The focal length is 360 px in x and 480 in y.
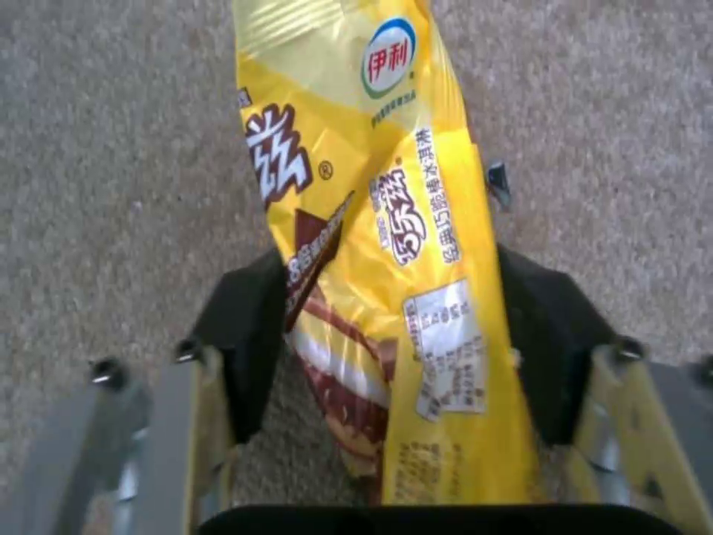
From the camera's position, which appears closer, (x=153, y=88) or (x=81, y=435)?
(x=81, y=435)

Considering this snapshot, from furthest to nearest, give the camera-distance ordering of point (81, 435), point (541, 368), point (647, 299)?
point (647, 299), point (541, 368), point (81, 435)

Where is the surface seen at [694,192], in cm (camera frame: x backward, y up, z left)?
(-12.8, 2.0, -12.0)

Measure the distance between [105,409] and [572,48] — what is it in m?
0.166

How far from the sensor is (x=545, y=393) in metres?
0.090

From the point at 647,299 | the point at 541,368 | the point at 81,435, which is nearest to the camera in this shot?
the point at 81,435

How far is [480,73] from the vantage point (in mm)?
134

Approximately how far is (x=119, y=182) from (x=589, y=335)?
0.154 metres

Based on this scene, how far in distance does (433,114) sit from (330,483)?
0.314 ft

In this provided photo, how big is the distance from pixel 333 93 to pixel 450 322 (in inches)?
2.26

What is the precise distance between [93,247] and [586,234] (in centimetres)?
17.7

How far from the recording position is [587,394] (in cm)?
8.1

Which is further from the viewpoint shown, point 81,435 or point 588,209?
point 588,209

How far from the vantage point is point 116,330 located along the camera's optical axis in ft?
0.417

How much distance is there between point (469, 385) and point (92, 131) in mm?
149

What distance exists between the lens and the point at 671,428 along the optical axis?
0.061m

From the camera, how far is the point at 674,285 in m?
0.125

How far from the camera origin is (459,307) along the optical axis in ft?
0.333

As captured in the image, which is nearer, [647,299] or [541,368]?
[541,368]

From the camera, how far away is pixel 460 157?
107 millimetres

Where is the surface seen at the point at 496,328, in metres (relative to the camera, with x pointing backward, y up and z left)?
(-0.103, -0.013, -0.039)

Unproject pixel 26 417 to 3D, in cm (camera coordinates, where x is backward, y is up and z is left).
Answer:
(-12.4, -4.0, 11.5)

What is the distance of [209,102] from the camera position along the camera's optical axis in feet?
0.444
